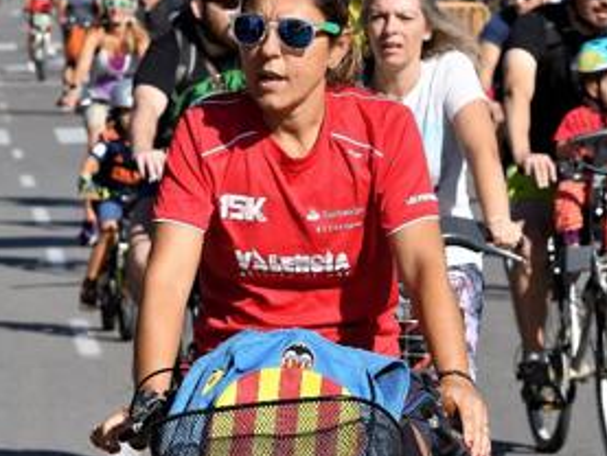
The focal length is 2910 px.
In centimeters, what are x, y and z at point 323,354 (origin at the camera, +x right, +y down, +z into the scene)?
(3, 21, 484)

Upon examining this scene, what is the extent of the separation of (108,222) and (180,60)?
4.20 metres

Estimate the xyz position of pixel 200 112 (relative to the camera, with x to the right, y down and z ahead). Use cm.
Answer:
(-19, -21, 533)

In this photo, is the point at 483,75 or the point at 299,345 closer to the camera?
the point at 299,345

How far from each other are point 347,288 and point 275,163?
0.27 metres

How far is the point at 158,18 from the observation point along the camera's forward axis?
17.2 meters

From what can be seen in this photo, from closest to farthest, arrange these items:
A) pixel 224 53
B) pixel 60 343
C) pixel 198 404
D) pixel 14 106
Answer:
pixel 198 404, pixel 224 53, pixel 60 343, pixel 14 106

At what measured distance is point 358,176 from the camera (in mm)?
5270

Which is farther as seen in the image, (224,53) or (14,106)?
(14,106)

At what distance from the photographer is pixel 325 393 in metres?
4.71

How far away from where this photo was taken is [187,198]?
5232mm

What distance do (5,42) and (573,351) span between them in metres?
60.2

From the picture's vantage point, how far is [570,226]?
33.4 feet

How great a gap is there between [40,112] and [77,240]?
1935 centimetres

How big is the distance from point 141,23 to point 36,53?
30125mm

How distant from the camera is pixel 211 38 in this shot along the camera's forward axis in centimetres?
1011

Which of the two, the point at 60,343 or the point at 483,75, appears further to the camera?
the point at 60,343

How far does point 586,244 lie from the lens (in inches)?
401

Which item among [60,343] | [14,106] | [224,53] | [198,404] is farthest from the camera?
[14,106]

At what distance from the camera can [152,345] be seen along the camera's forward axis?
5.16 meters

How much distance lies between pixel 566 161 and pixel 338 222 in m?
4.86

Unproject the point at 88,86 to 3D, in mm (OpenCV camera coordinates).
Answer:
(-1310, -862, 17746)

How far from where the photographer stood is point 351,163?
527 centimetres
